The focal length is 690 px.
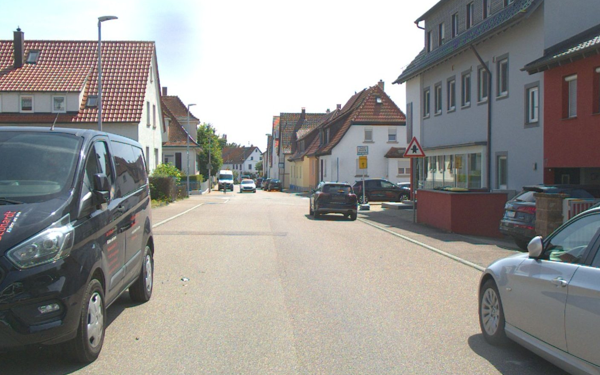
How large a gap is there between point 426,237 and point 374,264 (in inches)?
257

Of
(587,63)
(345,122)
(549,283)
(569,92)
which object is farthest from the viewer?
(345,122)

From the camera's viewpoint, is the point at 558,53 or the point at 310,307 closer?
the point at 310,307

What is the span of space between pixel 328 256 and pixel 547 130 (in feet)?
33.0

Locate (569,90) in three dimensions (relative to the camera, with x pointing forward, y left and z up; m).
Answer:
(19.99, -7.84, 2.70)

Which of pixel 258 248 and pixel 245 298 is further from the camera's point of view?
pixel 258 248

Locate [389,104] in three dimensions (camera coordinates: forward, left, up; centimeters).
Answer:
(6062, -791, 698)

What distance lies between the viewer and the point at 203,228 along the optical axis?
21.9 meters

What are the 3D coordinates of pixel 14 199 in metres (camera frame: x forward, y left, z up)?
(5.45, 2.26, -0.09)

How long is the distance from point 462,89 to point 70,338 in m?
25.4

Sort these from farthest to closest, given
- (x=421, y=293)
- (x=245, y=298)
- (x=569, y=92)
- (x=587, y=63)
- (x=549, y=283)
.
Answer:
(x=569, y=92) > (x=587, y=63) > (x=421, y=293) > (x=245, y=298) > (x=549, y=283)

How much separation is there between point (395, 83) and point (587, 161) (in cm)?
1916

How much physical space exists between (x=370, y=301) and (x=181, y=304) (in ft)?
7.98

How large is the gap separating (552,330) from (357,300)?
3.86 m

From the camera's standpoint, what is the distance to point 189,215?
29.4 m

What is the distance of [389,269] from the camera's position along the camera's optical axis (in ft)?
40.8

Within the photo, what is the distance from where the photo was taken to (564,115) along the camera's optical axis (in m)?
20.0

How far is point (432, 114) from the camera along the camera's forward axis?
33004 mm

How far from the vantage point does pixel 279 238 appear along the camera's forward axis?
18747 mm

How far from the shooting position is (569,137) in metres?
19.6

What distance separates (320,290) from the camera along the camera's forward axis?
975 cm

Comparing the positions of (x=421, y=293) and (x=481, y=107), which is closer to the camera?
(x=421, y=293)

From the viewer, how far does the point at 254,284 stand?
10.3 metres
